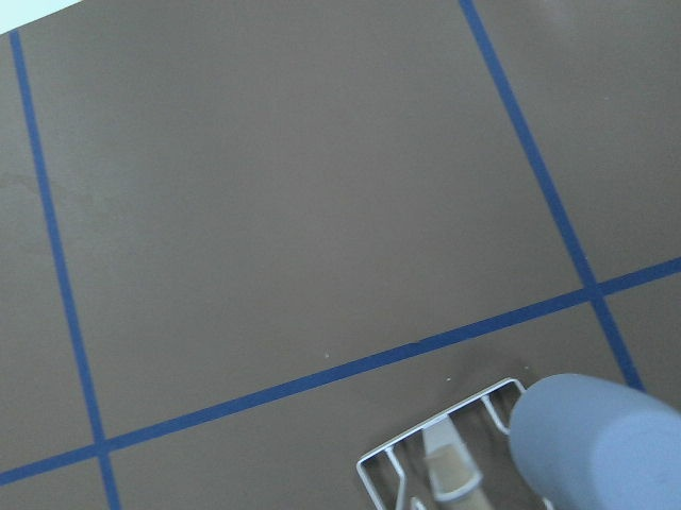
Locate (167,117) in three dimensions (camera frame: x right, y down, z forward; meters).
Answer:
(-0.154, -0.125, 0.441)

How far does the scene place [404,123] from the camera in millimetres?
406

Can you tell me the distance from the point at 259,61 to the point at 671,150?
0.340m

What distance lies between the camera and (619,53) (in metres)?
0.386

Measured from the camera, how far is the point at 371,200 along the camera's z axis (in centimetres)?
40.1

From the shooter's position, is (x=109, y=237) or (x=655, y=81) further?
(x=109, y=237)

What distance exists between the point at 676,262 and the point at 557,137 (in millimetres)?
126

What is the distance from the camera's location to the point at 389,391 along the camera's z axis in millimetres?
377

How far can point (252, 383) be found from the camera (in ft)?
1.294

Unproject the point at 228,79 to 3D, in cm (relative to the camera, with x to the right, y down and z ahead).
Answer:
(-9.9, -15.8, 43.7)

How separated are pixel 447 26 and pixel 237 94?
0.187 metres

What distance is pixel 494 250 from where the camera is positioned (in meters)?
0.379

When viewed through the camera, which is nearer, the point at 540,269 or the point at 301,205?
the point at 540,269

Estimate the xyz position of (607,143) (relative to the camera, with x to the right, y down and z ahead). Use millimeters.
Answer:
(204, -87, 378)

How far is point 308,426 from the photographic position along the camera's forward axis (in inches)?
15.06

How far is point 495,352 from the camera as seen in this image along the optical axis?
1.209ft

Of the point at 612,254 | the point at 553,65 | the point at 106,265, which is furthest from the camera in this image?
the point at 106,265

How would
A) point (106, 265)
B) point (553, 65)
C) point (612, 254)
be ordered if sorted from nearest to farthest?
point (612, 254) < point (553, 65) < point (106, 265)

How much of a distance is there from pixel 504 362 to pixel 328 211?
18.0 centimetres

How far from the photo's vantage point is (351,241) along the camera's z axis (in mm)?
398

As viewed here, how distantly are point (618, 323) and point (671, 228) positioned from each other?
0.265 feet

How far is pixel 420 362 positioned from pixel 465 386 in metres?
0.037

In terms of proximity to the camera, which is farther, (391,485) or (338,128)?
(338,128)
